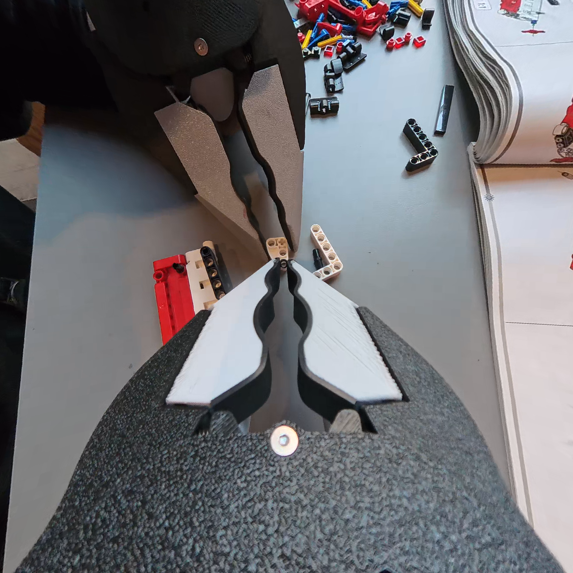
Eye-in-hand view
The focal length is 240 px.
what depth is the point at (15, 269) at Close to 190 mm.
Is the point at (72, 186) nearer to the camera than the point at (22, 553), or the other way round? That would be the point at (22, 553).
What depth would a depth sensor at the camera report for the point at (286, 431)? The depth is 57 mm.
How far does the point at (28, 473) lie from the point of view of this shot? That's 155 mm.
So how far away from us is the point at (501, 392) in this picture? 146 mm from the camera.
